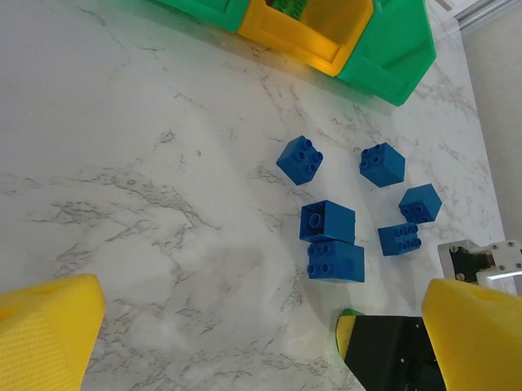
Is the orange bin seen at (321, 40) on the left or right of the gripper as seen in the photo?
right

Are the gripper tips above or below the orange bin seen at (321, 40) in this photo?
Below.

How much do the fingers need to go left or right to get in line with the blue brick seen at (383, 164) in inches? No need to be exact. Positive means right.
5

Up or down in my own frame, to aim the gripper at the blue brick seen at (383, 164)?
down

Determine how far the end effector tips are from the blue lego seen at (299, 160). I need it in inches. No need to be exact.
8

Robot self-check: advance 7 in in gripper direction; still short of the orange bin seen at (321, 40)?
Yes.

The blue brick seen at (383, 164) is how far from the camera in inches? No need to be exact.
13

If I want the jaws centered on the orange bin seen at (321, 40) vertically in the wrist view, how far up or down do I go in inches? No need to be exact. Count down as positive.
-2

